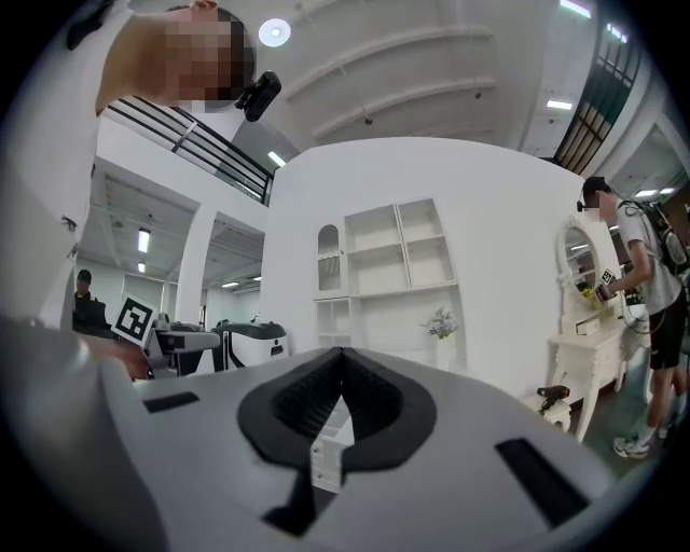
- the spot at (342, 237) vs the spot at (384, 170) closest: The spot at (342, 237).
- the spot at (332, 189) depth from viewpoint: 1.8 m.
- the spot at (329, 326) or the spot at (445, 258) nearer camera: The spot at (445, 258).
